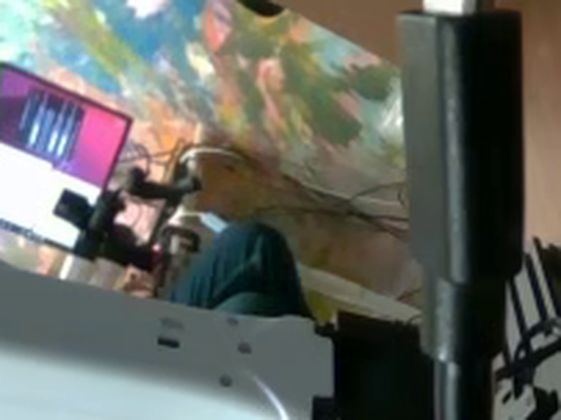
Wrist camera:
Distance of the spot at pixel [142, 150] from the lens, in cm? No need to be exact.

Somewhere near 299cm.

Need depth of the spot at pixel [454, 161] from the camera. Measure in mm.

I'd estimate 71mm.

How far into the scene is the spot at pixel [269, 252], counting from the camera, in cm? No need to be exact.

About 206cm from the camera.

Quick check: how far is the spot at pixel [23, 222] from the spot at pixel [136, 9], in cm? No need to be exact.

74cm

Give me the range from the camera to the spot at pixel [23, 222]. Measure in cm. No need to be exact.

Estimated at 295cm.

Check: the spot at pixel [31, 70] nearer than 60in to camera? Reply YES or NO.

NO

